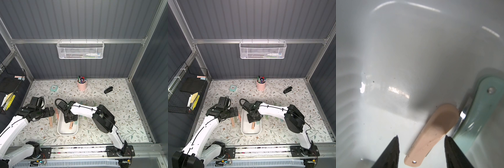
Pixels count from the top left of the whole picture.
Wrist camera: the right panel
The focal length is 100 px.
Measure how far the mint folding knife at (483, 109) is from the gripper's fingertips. About 62 mm straight-line.
